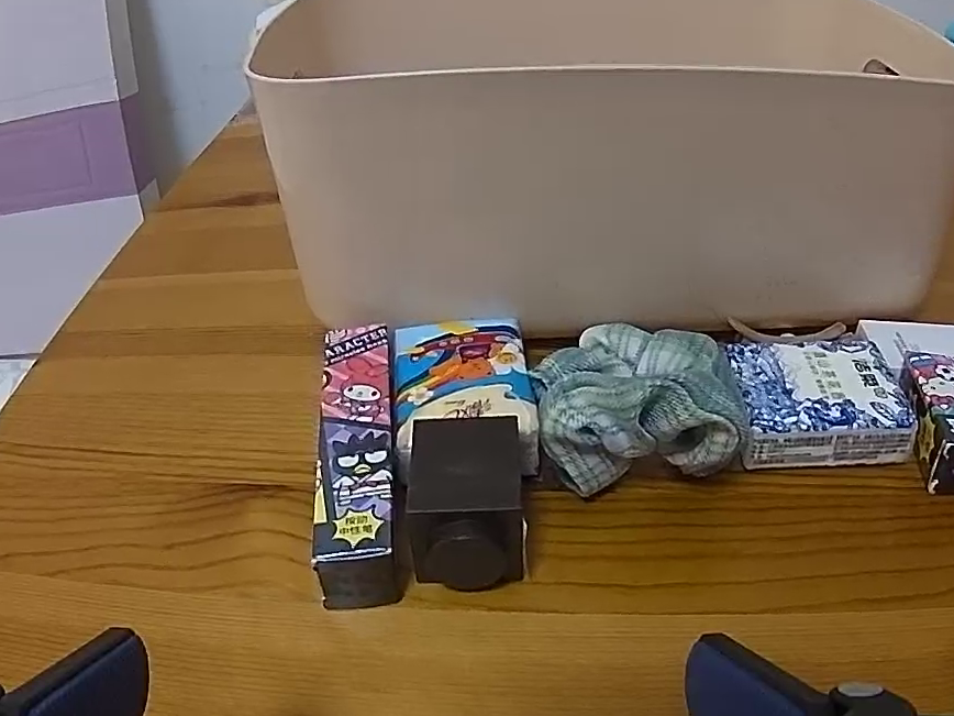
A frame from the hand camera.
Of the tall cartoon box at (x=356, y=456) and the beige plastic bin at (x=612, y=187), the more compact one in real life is the tall cartoon box.
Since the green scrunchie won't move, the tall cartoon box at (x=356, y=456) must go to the right in the image to meet it.
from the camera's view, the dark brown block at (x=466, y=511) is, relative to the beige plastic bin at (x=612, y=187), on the left.
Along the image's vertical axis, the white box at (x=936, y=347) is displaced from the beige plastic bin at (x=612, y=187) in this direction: down.
